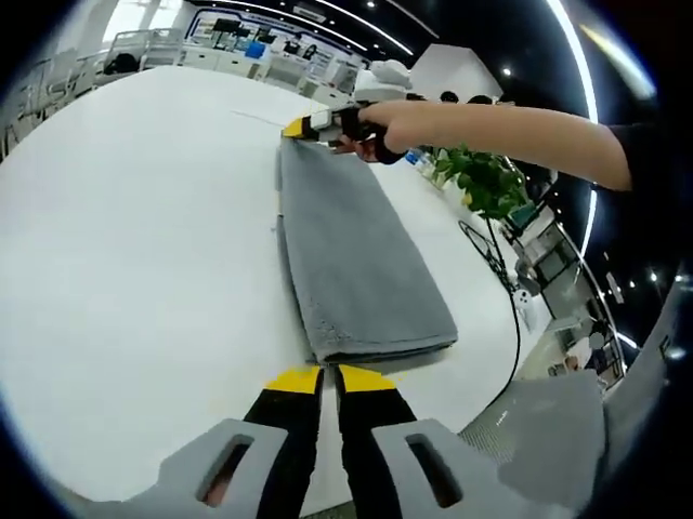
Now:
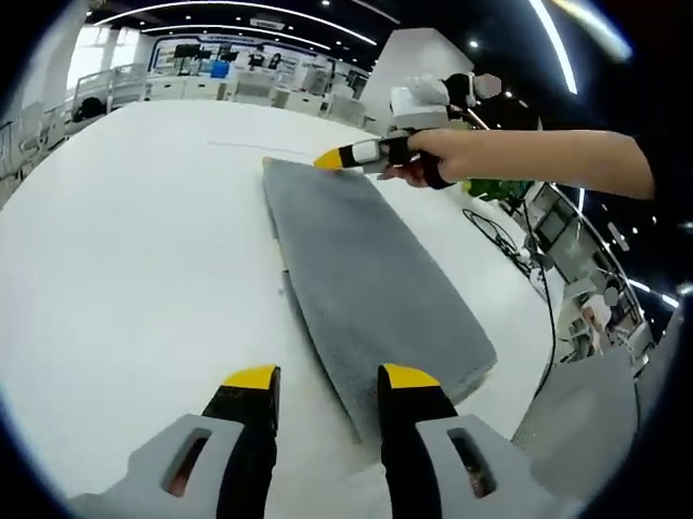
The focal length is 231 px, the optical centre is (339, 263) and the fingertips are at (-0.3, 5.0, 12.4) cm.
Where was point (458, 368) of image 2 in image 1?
[419, 332]
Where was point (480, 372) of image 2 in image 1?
[439, 340]
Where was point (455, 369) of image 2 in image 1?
[416, 333]
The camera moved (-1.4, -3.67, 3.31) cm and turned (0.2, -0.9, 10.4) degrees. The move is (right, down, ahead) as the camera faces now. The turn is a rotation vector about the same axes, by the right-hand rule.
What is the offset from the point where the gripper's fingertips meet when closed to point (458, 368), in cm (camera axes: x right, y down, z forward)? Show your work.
Match in image 1: (419, 332)
Lens distortion: too large to triangulate
Depth ≈ 15.6 cm
Right of the camera ≈ 9.7 cm
Down from the camera ≈ 8.6 cm
From the fingertips = (right, down, depth) - fingertips = (9.7, 8.6, 15.6) - (-0.3, 5.0, 12.4) = (10.0, 3.6, 3.2) cm
Between the fingers? no
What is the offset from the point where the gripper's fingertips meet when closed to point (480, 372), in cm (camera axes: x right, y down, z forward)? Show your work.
Match in image 1: (439, 340)
Lens distortion: too large to triangulate
Depth ≈ 15.7 cm
Right of the camera ≈ 12.3 cm
Down from the camera ≈ 9.5 cm
From the fingertips = (right, down, depth) - fingertips = (12.3, 9.5, 15.7) - (-0.3, 5.0, 12.4) = (12.6, 4.5, 3.3) cm
Between the fingers? no
